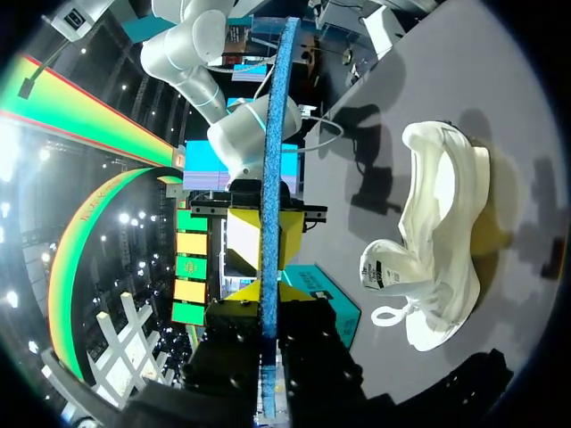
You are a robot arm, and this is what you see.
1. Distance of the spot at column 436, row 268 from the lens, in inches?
4.8 inches.
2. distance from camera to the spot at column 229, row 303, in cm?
7.8 centimetres.
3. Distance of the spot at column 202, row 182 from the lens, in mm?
2138 millimetres.
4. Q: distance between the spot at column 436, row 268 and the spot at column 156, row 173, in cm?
619.9 centimetres.
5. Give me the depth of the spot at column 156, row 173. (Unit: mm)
4793 millimetres.
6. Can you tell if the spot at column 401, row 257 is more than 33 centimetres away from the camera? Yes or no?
No.
